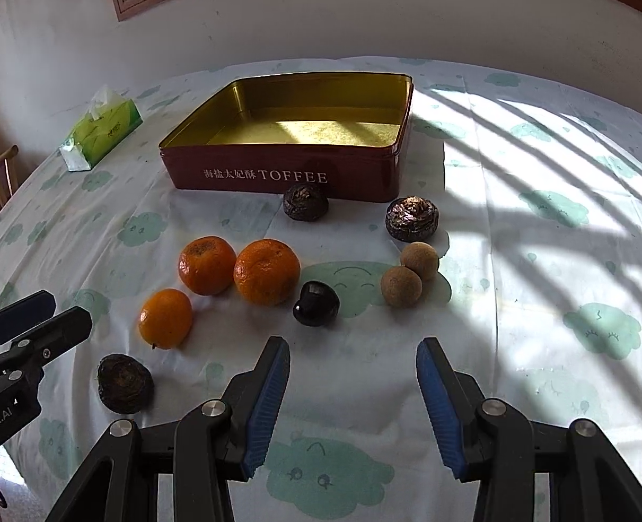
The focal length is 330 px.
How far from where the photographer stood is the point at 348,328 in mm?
192

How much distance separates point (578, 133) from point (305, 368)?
0.43 m

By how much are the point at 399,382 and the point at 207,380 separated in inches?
4.48

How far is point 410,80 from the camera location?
31.0cm

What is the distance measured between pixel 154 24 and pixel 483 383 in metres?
1.06

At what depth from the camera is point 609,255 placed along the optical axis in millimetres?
188

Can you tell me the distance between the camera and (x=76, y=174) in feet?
1.38

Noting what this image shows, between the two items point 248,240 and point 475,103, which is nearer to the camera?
point 248,240

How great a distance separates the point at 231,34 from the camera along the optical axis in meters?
0.65

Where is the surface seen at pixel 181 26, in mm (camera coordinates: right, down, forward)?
(-394, -624, 654)

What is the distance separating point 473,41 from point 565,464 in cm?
72.0

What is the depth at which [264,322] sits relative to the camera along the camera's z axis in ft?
0.66

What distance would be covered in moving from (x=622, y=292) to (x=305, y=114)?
15.21 inches

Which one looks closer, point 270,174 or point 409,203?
point 409,203

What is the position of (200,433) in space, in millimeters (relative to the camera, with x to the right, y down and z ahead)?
(-30, 41, 67)

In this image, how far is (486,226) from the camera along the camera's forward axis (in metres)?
0.23

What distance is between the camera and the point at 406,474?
133 mm

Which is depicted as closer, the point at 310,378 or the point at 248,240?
the point at 310,378

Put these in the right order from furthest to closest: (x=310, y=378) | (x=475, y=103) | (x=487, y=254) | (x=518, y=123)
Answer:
(x=475, y=103) → (x=518, y=123) → (x=487, y=254) → (x=310, y=378)

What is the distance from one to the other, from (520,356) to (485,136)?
25.5 cm

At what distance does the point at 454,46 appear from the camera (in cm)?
52.7

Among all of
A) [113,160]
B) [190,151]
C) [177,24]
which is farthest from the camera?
[177,24]

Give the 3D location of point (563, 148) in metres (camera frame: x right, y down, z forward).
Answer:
(0.277, -0.132, 0.285)
